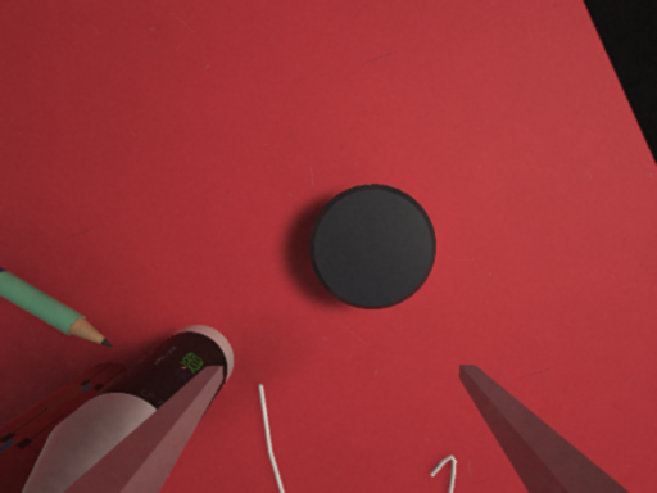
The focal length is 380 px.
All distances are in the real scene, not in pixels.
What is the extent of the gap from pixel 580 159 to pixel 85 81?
0.36 m

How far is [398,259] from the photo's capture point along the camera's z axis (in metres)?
0.25

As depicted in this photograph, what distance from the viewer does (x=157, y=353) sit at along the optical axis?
0.799 feet

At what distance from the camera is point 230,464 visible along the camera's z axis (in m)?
0.31

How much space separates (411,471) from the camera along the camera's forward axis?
30.4cm

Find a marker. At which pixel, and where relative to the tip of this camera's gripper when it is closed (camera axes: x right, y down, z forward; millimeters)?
(48, 308), offset (-219, -6, 126)

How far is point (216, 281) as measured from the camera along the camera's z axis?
29.2cm

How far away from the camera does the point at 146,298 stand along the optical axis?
0.975 feet

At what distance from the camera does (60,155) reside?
0.938 feet

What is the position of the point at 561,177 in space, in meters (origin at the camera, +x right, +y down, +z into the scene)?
(0.166, -0.049, 0.268)

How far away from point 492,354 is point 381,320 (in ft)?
0.29

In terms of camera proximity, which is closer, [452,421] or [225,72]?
[225,72]

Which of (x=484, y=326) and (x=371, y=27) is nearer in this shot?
(x=371, y=27)

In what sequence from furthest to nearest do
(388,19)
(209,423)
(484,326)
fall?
(209,423), (484,326), (388,19)

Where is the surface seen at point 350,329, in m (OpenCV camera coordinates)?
(0.017, 0.064, 0.291)

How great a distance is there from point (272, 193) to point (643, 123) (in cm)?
71.8

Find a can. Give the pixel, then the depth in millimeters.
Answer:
[372,247], 247 millimeters

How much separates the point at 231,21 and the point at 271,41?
0.03 meters

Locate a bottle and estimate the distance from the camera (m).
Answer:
(126, 406), 0.185 m

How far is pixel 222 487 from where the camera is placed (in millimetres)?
316
